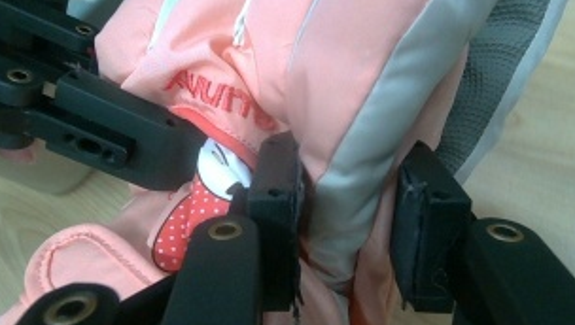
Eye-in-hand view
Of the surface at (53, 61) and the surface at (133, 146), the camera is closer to the surface at (133, 146).
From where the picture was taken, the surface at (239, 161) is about 3.5in away.
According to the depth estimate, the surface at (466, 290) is 2.8in from the camera.
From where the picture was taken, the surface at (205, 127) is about 3.5in away.
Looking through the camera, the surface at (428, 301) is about 3.1in away.
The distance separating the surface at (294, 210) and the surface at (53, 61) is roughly 3.9in.
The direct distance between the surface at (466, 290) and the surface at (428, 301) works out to 0.4in.
